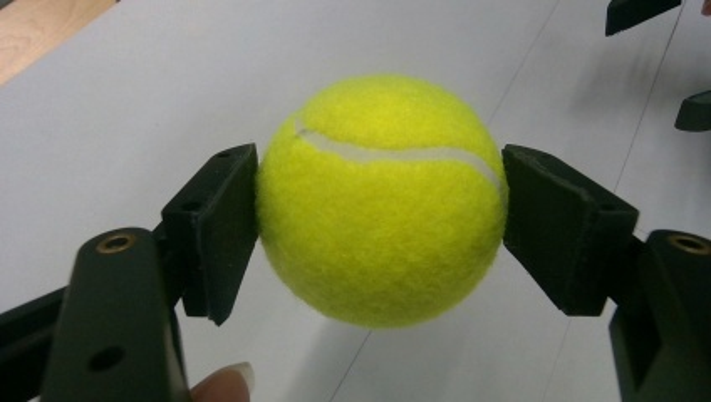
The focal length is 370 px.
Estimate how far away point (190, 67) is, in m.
0.264
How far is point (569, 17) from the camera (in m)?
0.315
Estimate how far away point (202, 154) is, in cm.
23.3
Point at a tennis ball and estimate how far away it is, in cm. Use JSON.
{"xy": [383, 190], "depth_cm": 6.5}
